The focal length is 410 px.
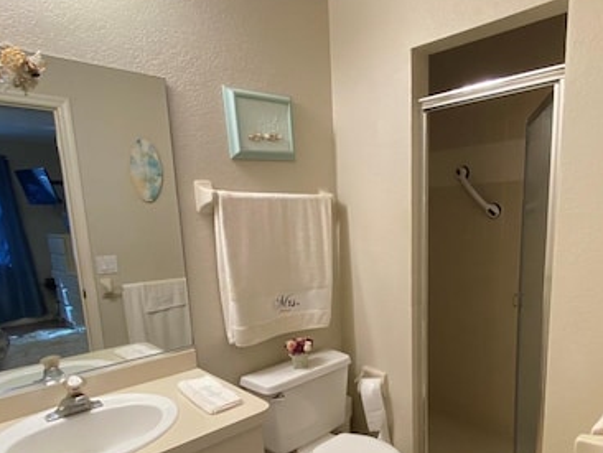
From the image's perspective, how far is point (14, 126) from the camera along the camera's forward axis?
142 cm

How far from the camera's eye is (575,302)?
4.07 ft

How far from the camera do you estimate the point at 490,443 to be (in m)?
2.11

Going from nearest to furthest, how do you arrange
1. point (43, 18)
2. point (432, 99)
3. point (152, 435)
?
1. point (152, 435)
2. point (43, 18)
3. point (432, 99)

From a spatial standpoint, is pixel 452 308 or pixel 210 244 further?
pixel 452 308

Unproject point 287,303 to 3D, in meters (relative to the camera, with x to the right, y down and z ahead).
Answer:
(-0.05, 0.35, 1.84)

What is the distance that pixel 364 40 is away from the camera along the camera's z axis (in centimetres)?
191

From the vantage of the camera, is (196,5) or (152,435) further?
(196,5)

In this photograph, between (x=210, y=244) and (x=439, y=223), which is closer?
(x=210, y=244)

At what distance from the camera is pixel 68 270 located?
57.2 inches

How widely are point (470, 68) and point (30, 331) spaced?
2.33 meters

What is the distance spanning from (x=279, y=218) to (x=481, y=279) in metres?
1.30

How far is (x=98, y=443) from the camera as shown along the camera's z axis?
4.24ft

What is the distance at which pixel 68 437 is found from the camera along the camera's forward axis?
1261 mm

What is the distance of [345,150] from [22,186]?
1.22 metres

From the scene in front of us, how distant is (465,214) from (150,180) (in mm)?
1685

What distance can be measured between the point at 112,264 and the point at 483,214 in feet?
6.10

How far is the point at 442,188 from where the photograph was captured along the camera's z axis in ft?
8.14

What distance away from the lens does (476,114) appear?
2293 mm

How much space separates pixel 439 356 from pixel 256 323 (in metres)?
1.43

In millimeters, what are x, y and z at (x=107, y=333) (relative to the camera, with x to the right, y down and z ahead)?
(-643, 380, 1496)

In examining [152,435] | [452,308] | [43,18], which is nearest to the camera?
[152,435]

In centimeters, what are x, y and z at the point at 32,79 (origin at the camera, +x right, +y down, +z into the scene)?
(-76, -40, 143)
